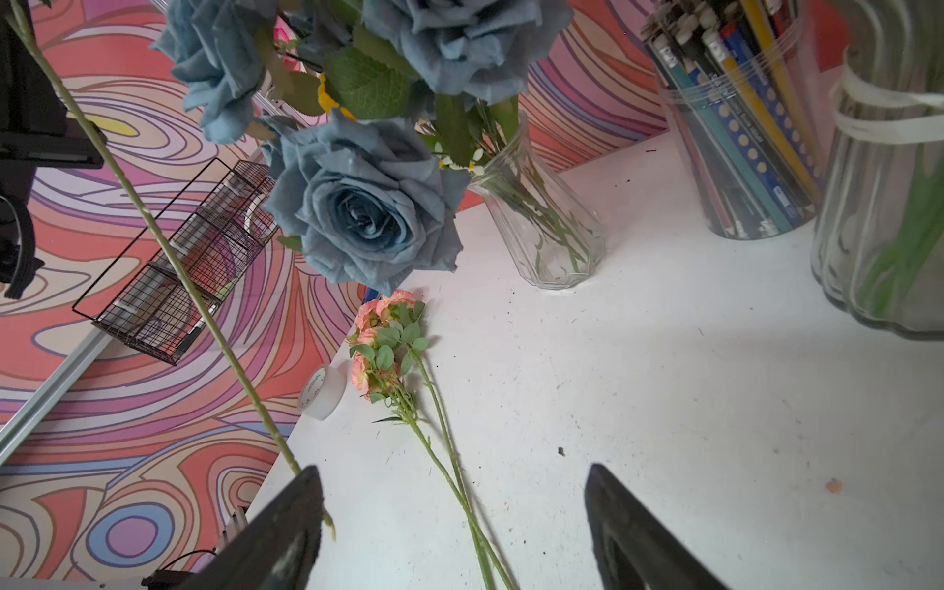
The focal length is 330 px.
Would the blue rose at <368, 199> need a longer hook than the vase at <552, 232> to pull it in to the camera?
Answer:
no
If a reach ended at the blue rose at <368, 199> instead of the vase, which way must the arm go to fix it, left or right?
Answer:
right
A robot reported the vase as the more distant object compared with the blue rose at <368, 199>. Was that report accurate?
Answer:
yes
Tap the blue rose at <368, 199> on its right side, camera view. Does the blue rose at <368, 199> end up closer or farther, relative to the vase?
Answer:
farther
